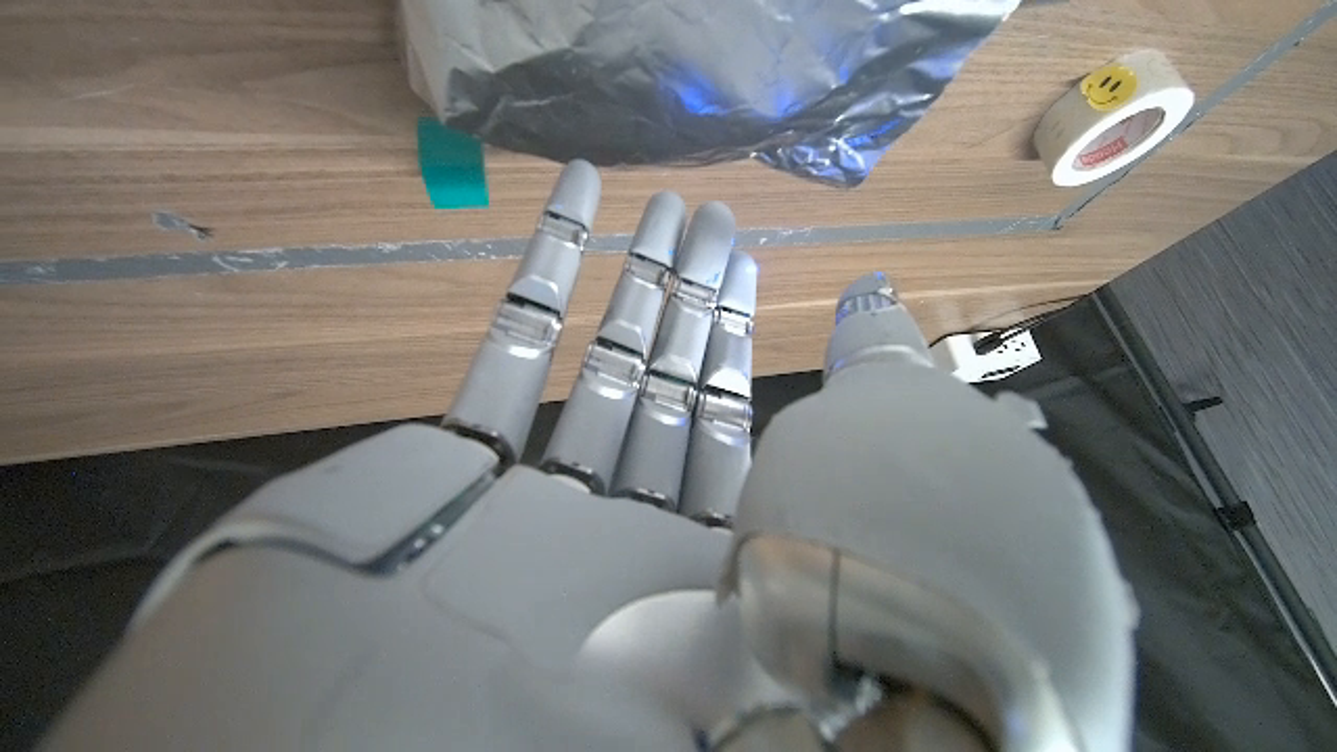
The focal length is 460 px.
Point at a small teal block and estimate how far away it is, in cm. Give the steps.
Position in the image: (448, 149)
Opposite edges: (420, 166), (480, 158)
Apparent span = √((480 - 420)² + (166 - 158)²) = 61 px
Physical span ≈ 2.6 cm
Distance = focal length · physical span / apparent span = 460 · 2.6 / 61 = 19.6 cm
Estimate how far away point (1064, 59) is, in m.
0.252
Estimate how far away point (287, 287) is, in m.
0.287
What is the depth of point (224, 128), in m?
0.196
